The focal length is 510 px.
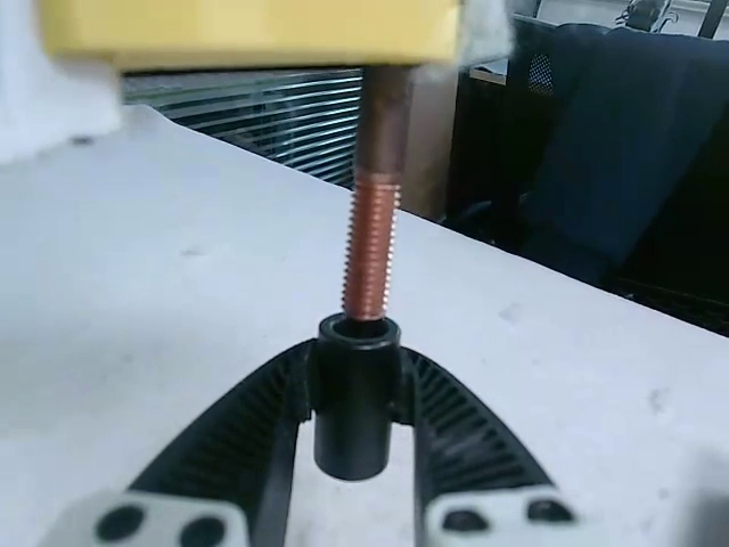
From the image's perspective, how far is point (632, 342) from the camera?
1.255ft

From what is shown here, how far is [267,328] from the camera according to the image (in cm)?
33.1

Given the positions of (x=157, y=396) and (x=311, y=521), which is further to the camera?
(x=157, y=396)

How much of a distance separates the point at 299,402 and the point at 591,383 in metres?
0.272

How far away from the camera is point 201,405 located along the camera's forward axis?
10.61 inches

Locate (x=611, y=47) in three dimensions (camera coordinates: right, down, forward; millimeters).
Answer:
(209, -204, 464)

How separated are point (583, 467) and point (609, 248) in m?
0.269

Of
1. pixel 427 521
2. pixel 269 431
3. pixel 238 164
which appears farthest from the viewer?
pixel 238 164

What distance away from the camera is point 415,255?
447 mm

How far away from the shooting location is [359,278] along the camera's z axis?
4.79 inches

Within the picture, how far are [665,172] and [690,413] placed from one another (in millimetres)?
233

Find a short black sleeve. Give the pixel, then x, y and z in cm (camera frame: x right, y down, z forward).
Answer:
(354, 399), at (-0.6, 3.0, 12.3)

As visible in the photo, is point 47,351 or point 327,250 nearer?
point 47,351

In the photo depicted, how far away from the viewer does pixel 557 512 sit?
8.0 centimetres

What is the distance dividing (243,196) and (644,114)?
0.372 meters

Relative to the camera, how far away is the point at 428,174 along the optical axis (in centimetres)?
141.0

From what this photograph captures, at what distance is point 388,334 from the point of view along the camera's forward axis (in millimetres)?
125

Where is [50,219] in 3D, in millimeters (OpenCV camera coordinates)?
(-256, -43, 402)
